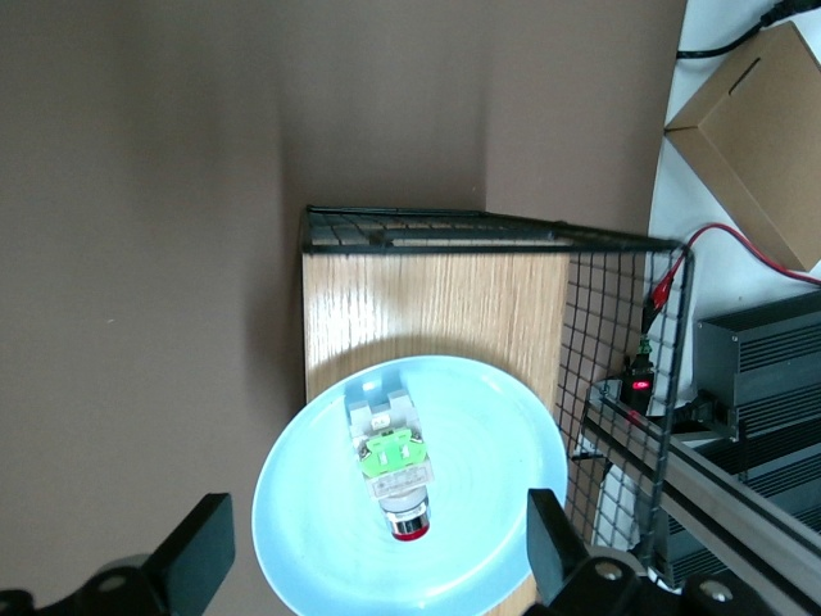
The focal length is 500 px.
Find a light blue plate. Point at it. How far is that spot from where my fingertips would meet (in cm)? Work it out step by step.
Where the fingertips would meet: pixel (383, 501), depth ≈ 16.4 cm
Light blue plate: pixel (329, 555), depth ≈ 29.8 cm
Forward = object depth - fingertip depth = 29.8 - 16.4 = 13.4 cm
Right of the fingertips ≈ -4.1 cm
Down from the fingertips ≈ 8.3 cm
Total distance = sqrt(forward^2 + right^2 + down^2) = sqrt(13.4^2 + (-4.1)^2 + 8.3^2) = 16.3 cm
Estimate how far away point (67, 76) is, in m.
0.349
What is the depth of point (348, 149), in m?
0.402
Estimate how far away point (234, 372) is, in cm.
42.6
